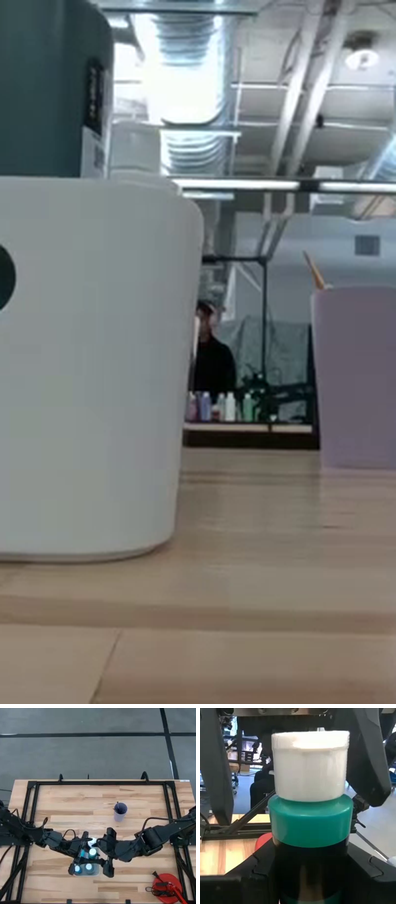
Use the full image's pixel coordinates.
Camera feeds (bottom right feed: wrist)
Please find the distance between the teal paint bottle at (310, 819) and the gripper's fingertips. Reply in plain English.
Distance from the fingertips to the teal paint bottle at (310, 819): 5.2 centimeters.
